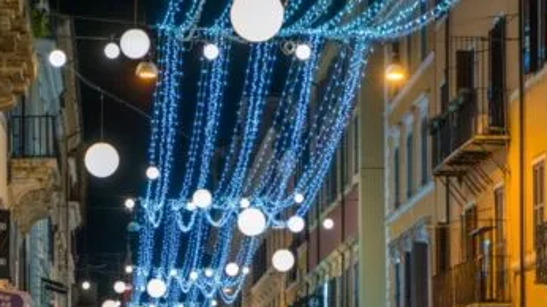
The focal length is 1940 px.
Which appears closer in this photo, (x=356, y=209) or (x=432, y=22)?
(x=432, y=22)

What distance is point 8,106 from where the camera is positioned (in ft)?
101

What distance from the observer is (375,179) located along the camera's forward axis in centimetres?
5070

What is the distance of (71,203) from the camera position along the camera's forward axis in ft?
238

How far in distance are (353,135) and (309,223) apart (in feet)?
43.4

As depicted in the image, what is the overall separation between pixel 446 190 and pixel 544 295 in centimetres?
730

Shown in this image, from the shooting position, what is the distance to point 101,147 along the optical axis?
29.8m

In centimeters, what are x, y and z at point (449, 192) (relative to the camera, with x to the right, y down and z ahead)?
(344, 76, 3796)

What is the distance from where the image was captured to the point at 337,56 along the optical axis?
54.7 metres

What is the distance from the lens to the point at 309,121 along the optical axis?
202 ft

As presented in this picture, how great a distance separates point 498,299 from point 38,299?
2009cm

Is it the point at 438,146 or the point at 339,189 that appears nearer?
the point at 438,146

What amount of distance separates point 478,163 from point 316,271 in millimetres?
27572

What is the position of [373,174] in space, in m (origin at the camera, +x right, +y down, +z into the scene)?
(2.62, 0.56, 50.64)

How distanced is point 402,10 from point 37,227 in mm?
12710

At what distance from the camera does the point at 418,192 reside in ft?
140

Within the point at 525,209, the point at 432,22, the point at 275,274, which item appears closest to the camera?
the point at 525,209

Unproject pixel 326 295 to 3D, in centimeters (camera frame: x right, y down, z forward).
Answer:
(164, 438, 5999)

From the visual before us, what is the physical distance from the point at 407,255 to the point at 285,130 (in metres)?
22.0

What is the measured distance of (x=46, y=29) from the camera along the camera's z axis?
3374cm

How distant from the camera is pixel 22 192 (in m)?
41.1

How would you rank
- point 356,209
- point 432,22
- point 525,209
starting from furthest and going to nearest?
point 356,209, point 432,22, point 525,209
